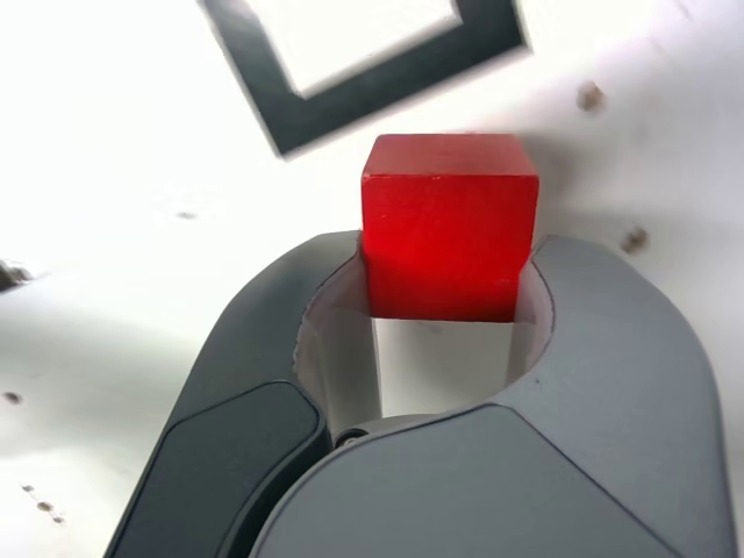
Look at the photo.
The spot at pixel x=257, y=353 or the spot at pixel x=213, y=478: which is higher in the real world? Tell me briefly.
The one that's higher is the spot at pixel x=213, y=478.

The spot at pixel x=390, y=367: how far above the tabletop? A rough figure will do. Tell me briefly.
Measured up from the tabletop, the spot at pixel x=390, y=367 is at 0 cm.

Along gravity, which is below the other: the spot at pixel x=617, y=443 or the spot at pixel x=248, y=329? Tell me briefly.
The one that's lower is the spot at pixel x=248, y=329.

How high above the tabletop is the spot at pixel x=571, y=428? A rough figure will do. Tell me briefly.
The spot at pixel x=571, y=428 is 12 cm above the tabletop.

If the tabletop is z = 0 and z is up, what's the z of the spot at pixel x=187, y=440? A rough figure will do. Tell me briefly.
The spot at pixel x=187, y=440 is 13 cm above the tabletop.

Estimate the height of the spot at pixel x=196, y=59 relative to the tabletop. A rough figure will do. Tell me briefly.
Relative to the tabletop, the height of the spot at pixel x=196, y=59 is 0 cm.

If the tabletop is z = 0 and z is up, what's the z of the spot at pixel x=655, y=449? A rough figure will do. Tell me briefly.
The spot at pixel x=655, y=449 is 13 cm above the tabletop.

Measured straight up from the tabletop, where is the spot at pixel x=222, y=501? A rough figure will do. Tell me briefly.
Measured up from the tabletop, the spot at pixel x=222, y=501 is at 14 cm.

